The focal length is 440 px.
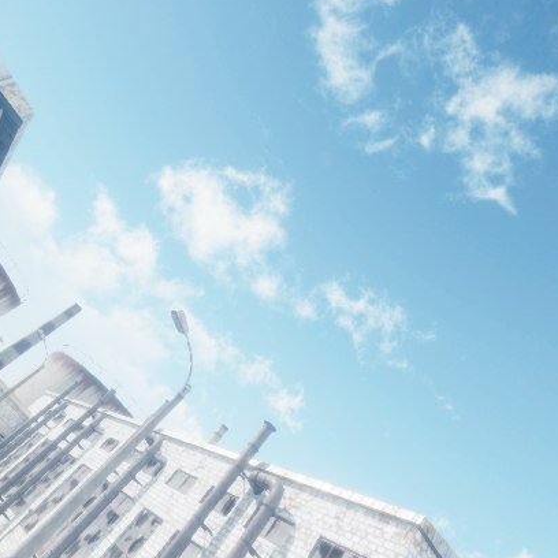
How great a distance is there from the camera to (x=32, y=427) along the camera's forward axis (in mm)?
56953

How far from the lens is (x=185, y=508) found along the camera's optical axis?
85.1 ft

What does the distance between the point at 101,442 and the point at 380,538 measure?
3018cm

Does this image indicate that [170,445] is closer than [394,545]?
No

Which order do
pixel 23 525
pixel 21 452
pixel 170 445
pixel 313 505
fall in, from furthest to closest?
pixel 21 452 → pixel 23 525 → pixel 170 445 → pixel 313 505

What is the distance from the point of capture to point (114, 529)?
93.0ft

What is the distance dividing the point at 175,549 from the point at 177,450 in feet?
33.2

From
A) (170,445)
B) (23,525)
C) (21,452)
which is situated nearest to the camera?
(170,445)

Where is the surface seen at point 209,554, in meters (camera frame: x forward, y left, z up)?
(21.91, 2.88, -12.29)

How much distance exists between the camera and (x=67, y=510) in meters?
13.7

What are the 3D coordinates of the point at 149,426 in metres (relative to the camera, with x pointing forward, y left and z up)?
(15.18, 3.97, -4.55)

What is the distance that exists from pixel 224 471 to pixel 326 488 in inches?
320

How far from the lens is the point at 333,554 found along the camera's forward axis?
25777mm

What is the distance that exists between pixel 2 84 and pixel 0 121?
1110 millimetres

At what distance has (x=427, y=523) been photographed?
1643 centimetres

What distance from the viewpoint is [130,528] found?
91.5ft

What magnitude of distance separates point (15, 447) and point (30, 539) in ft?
144

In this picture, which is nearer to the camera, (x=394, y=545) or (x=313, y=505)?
(x=394, y=545)

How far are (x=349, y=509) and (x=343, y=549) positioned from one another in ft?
4.94

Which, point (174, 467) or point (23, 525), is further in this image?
point (23, 525)

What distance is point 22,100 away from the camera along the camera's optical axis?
8963 millimetres

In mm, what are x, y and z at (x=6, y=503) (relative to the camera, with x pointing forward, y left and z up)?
(38287, 20414, -16775)

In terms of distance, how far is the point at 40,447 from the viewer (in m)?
50.4
